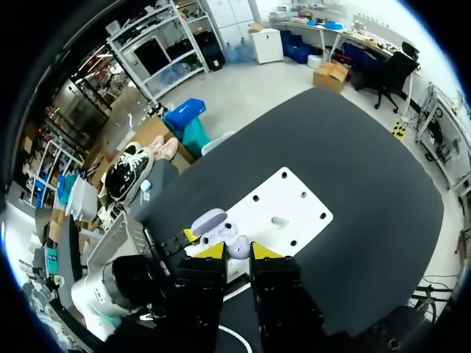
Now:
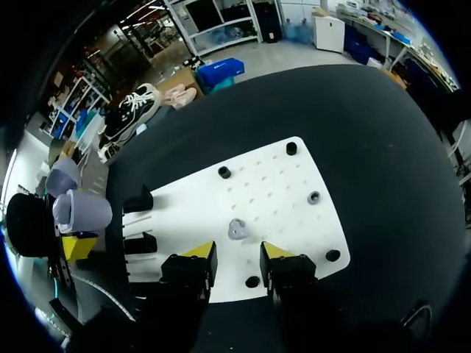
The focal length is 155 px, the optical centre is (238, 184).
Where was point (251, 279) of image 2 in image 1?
[291, 241]
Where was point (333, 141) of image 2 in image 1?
[302, 161]
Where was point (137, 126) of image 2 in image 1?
[140, 183]
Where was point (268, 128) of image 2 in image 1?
[265, 165]
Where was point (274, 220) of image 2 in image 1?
[288, 210]
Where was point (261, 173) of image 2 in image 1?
[273, 191]
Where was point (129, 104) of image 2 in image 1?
[126, 164]
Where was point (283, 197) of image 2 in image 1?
[288, 199]
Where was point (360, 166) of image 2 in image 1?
[320, 169]
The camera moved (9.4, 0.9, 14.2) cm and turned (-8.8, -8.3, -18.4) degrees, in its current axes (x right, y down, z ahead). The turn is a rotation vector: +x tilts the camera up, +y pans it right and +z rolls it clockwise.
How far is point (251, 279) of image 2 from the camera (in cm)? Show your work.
Same point in image 1: (291, 241)
Lens distortion: too large to triangulate
Depth by eye: about 12.8 cm
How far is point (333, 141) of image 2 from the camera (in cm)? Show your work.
Same point in image 1: (302, 161)
Lens distortion: too large to triangulate
Depth by eye: about 16.7 cm
